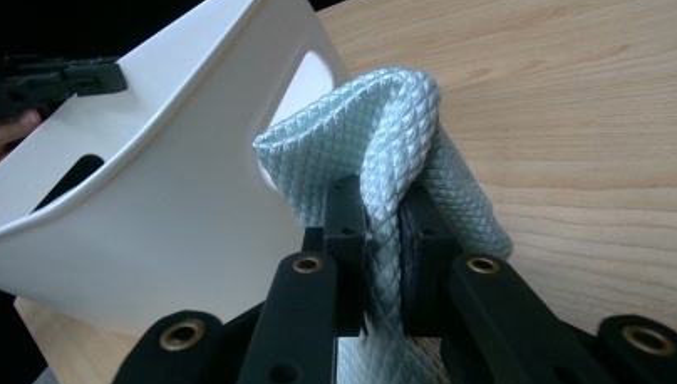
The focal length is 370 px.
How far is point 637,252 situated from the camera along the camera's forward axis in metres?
0.154

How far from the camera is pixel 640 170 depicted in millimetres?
175

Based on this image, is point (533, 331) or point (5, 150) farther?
point (5, 150)

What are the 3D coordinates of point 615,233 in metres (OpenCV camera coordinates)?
(0.125, 0.019, 0.163)

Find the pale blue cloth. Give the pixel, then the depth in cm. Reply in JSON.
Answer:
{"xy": [394, 128], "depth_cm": 9.3}

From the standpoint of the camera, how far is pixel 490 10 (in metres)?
0.336

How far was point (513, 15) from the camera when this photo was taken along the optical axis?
1.024 ft

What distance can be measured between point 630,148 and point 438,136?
0.148 meters

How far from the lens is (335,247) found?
74mm

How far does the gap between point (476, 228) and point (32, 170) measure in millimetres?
347

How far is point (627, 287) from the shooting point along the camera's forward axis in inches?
5.83

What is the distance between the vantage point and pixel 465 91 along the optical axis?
28.2 centimetres

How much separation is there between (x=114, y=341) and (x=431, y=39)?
405 millimetres

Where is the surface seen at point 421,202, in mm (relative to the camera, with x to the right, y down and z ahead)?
(20, 2, 87)

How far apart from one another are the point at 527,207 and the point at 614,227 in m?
0.039

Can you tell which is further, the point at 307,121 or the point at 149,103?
the point at 149,103

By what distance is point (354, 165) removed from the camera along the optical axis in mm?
100

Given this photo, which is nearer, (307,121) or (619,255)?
(307,121)
